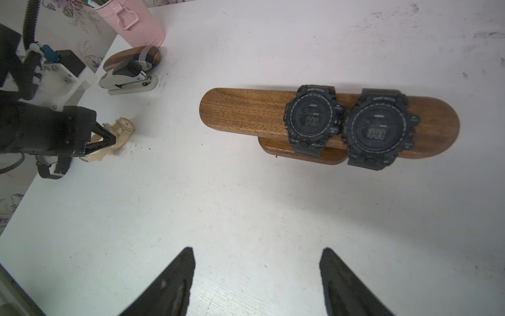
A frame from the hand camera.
Could the gripper sweep through the whole left half of the photo and hit the brown-topped stapler at (130, 71)?
[A] no [B] yes
B
With y measured upward from the image's bottom edge, is the y of the brown-topped stapler at (130, 71) less than the y of the cream watch at (124, 125)?
[A] yes [B] no
B
Compared with the brown-topped stapler at (130, 71), does the cream watch at (124, 125) have more room between it and the photo's bottom edge?
[A] yes [B] no
B
